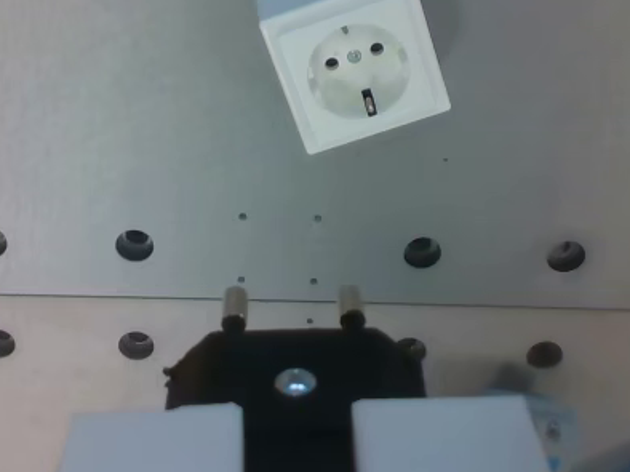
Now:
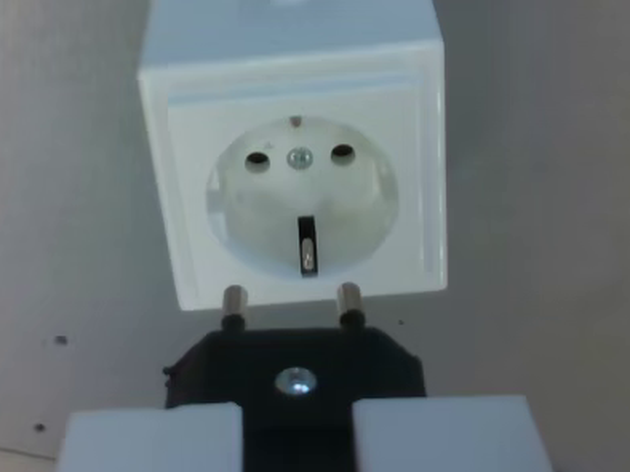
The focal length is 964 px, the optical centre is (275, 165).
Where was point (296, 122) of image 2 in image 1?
[345, 30]
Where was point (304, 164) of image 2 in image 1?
[357, 59]
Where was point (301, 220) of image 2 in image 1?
[363, 91]
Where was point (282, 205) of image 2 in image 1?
[350, 85]
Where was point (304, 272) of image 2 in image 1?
[370, 114]
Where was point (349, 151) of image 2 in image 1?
[380, 46]
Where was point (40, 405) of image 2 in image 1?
[238, 263]
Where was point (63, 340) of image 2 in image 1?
[243, 216]
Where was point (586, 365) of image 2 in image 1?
[569, 164]
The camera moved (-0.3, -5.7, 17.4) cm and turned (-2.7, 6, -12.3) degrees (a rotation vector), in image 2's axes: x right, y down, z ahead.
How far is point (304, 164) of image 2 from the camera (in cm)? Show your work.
Match in image 1: (357, 59)
Lens distortion: small
Without the rotation = (357, 59) rotated by (2.7, -6, 12.3) degrees = (282, 23)
Shift in y = 23 - 164 = -141 px
Pixels from centre = 23 - 165 = -142 px
Depth = (focal length * move down - pixels from centre * move ahead) / shift = (964 * (-5.7) - (-142) * 17.4) / (-141) = (-5494.8 - (-2470.8)) / (-141) = -3024 / (-141) = 21.4 cm
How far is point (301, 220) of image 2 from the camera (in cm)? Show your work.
Match in image 1: (363, 91)
Lens distortion: small
Without the rotation = (363, 91) rotated by (2.7, -6, 12.3) degrees = (281, 56)
Shift in y = 56 - 220 = -164 px
Pixels from centre = 56 - 165 = -109 px
Depth = (focal length * move down - pixels from centre * move ahead) / shift = (964 * (-5.7) - (-109) * 17.4) / (-164) = (-5494.8 - (-1896.6)) / (-164) = -3598.2 / (-164) = 21.9 cm
